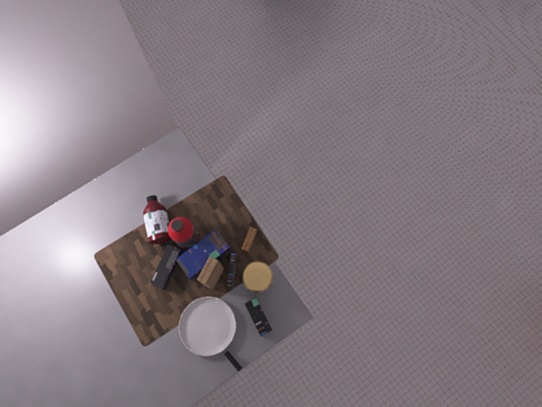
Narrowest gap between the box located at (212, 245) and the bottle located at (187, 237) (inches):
0.5
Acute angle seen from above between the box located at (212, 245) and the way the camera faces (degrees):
52
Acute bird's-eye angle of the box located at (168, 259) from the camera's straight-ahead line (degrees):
22
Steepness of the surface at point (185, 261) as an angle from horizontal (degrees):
0
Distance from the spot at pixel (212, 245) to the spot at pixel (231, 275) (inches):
3.8
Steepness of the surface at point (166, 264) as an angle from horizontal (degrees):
0
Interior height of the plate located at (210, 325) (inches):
0.5
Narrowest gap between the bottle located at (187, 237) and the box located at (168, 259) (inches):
0.4
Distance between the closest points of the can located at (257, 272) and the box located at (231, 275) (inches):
0.9
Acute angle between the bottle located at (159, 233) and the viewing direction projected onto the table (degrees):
15
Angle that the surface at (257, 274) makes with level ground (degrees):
0
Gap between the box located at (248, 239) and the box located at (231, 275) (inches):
0.8
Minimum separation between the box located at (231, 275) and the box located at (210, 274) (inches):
0.8
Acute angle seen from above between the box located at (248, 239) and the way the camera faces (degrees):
21
